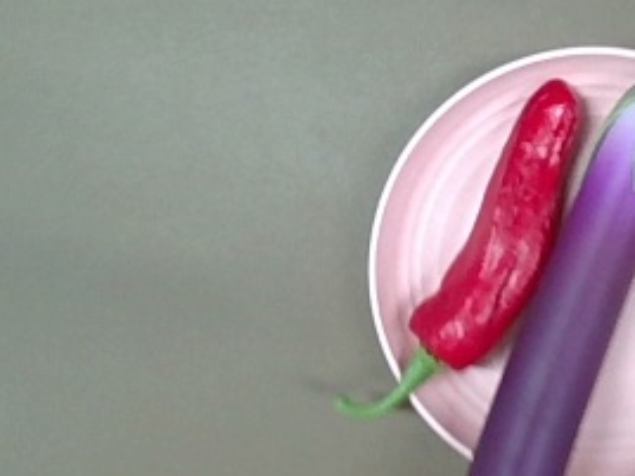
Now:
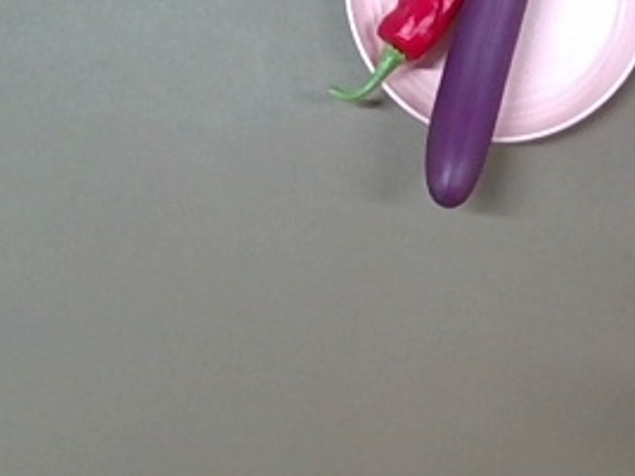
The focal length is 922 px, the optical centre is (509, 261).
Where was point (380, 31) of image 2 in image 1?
[413, 322]
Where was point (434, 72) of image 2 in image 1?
[488, 378]
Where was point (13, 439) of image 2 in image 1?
out of view
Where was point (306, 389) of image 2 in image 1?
out of view
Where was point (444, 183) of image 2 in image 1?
out of view
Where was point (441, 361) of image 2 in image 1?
out of view
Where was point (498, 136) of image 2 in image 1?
out of view
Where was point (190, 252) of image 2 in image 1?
out of view
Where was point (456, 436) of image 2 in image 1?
out of view
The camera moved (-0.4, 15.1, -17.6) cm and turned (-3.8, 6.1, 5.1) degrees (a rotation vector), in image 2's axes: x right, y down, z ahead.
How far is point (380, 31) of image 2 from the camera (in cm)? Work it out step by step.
Same point in image 1: (413, 322)
Lens distortion: small
Without the rotation = (413, 322) rotated by (3.8, -6.1, -5.1) degrees = (316, 274)
Disparity in y = 274 - 31 = 243 px
Pixels from centre = 274 - 261 = 13 px
Depth = (focal length * move down - pixels from centre * move ahead) / disparity = (922 * 15.1 - 13 * (-17.6)) / 243 = (13922.2 - (-228.8)) / 243 = 14151 / 243 = 58.2 cm
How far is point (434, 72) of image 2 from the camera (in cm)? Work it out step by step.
Same point in image 1: (488, 378)
Lens distortion: small
Without the rotation = (488, 378) rotated by (3.8, -6.1, -5.1) degrees = (398, 323)
Disparity in y = 323 - 72 = 251 px
Pixels from centre = 323 - 261 = 62 px
Depth = (focal length * move down - pixels from centre * move ahead) / disparity = (922 * 15.1 - 62 * (-17.6)) / 251 = (13922.2 - (-1091.2)) / 251 = 15013.4 / 251 = 59.8 cm
